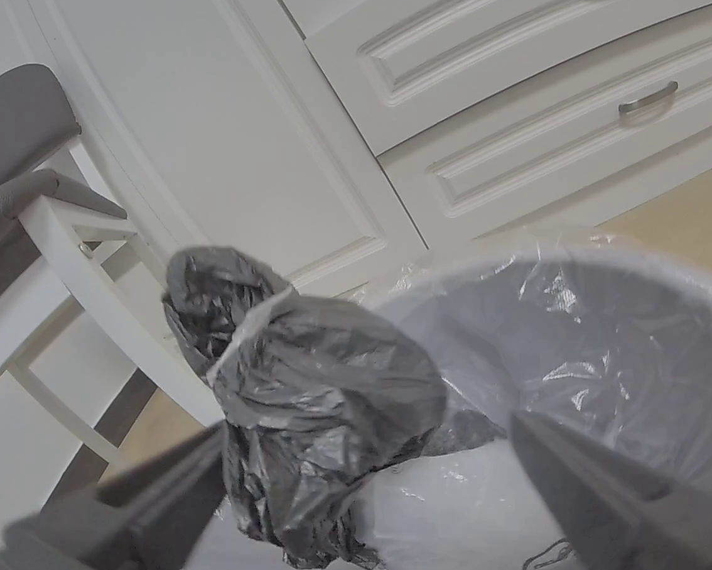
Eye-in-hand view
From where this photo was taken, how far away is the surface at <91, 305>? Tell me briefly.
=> The surface at <91, 305> sits about 20.3 centimeters away.
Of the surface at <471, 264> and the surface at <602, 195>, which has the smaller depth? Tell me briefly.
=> Pretty sure it's the surface at <471, 264>.
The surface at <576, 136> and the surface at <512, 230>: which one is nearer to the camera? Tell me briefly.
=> The surface at <576, 136> is the nearer one.
